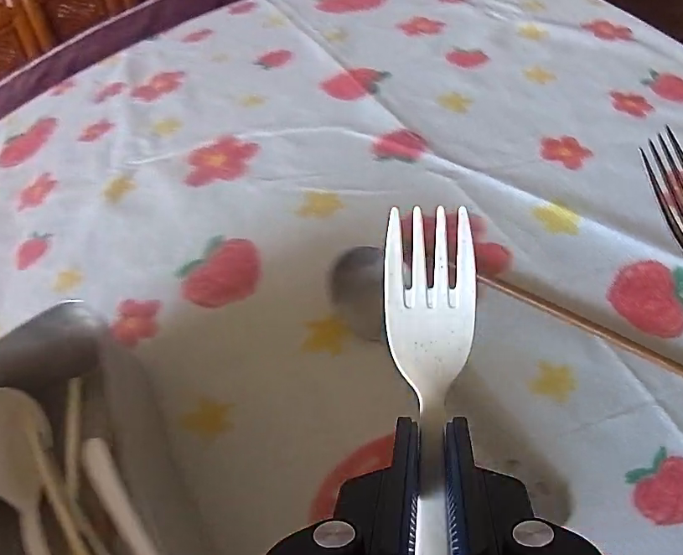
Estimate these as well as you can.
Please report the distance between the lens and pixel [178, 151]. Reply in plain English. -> Seen from the camera, pixel [178, 151] lies at a depth of 38.0 centimetres.
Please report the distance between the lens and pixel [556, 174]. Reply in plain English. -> Seen from the camera, pixel [556, 174] lies at a depth of 30.0 centimetres.
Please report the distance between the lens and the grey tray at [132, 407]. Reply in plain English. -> Seen from the camera, the grey tray at [132, 407] lies at a depth of 20.7 centimetres.
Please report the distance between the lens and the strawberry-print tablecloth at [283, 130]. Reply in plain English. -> Seen from the camera, the strawberry-print tablecloth at [283, 130] lies at a depth of 37.0 centimetres.
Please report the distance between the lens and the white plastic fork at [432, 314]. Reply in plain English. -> Seen from the camera, the white plastic fork at [432, 314] lies at a depth of 14.2 centimetres.
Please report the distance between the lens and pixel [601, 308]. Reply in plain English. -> Seen from the camera, pixel [601, 308] lies at a depth of 23.7 centimetres.
